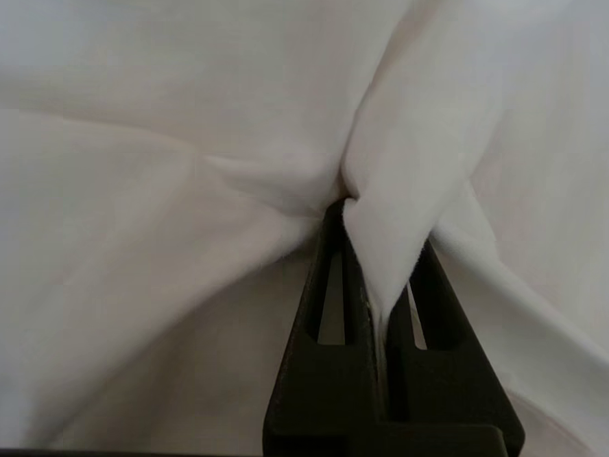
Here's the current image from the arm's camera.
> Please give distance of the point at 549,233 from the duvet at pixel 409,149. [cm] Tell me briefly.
Around 5.2 cm, point to point.
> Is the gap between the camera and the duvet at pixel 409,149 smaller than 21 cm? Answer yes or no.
Yes.
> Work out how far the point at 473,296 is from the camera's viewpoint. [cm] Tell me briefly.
13.3 cm.
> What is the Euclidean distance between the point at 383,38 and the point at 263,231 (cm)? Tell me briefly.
7.6 cm or so.
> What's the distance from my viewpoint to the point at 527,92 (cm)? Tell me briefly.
Approximately 14.7 cm.
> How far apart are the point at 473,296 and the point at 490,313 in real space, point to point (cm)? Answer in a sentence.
It comes to 0.8 cm.
